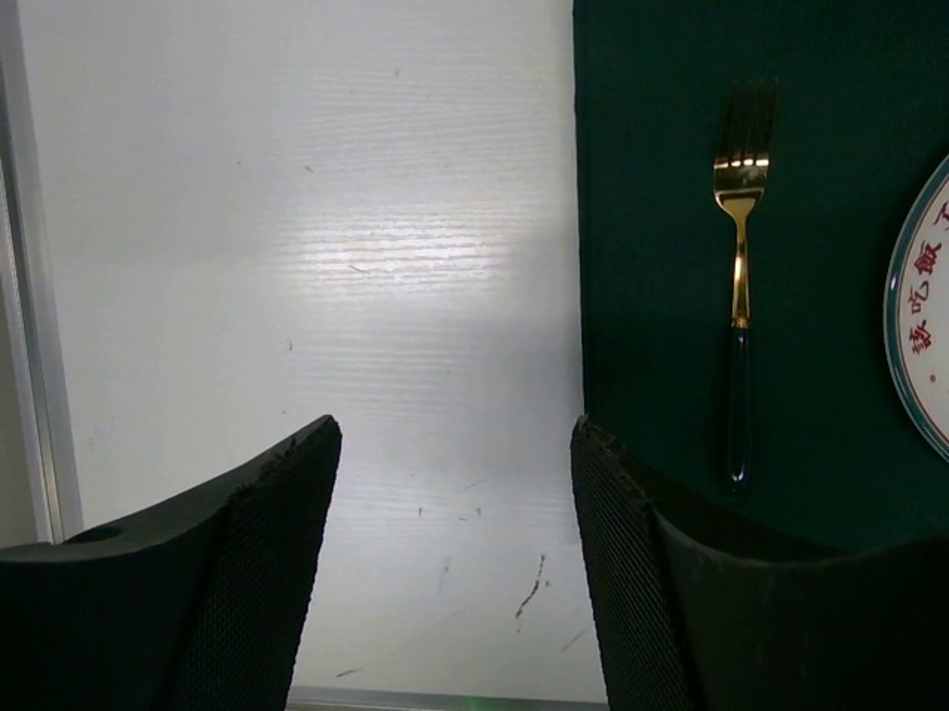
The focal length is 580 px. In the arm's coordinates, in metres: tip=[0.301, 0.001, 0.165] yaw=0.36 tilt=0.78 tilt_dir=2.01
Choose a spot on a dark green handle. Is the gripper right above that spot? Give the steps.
Dark green handle: pixel (739, 348)
Spot straight below the gripper: (488, 361)
Offset right in the image ≈ 0.122 m
Offset up in the image ≈ 0.009 m
Image right, in the arm's axes = (cos(yaw), sin(yaw)) = (cos(0.36), sin(0.36)) = (0.936, 0.352)
Image up, in the arm's axes = (-sin(yaw), cos(yaw)) = (-0.352, 0.936)
Move = offset right × image right + offset up × image up = 0.122 × (0.936, 0.352) + 0.009 × (-0.352, 0.936) = (0.111, 0.051) m
Target = tip + move = (0.301, 0.001) + (0.111, 0.051) = (0.412, 0.052) m
Distance to move = √(0.111² + 0.051²) = 0.122 m
Lined up (within 0.02 m)? 0.122 ≥ 0.02, so no
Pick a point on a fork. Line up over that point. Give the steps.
Fork: pixel (743, 156)
Spot straight below the gripper: (488, 361)
Offset right in the image ≈ 0.118 m
Offset up in the image ≈ 0.098 m
Image right, in the arm's axes = (cos(yaw), sin(yaw)) = (cos(0.36), sin(0.36)) = (0.936, 0.352)
Image up, in the arm's axes = (-sin(yaw), cos(yaw)) = (-0.352, 0.936)
Move = offset right × image right + offset up × image up = 0.118 × (0.936, 0.352) + 0.098 × (-0.352, 0.936) = (0.076, 0.133) m
Target = tip + move = (0.301, 0.001) + (0.076, 0.133) = (0.377, 0.134) m
Distance to move = √(0.076² + 0.133²) = 0.153 m
Lined up before the move (within 0.02 m)? 0.153 ≥ 0.02, so no
